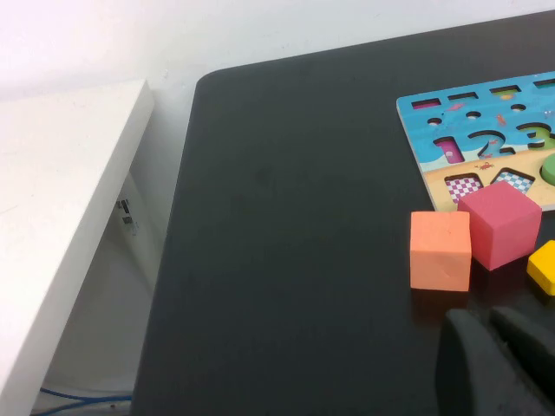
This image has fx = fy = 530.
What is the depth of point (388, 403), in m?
0.272
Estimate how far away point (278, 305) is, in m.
0.332
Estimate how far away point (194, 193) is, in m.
0.438
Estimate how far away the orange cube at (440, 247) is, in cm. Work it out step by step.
Actual size ≈ 4.7 cm
Opposite edges: (440, 212), (440, 289)
Apparent size = 289 − 212 = 77 px
Distance from the camera = focal length × actual size / apparent size = 530 × 4.7 / 77 = 32.4 cm
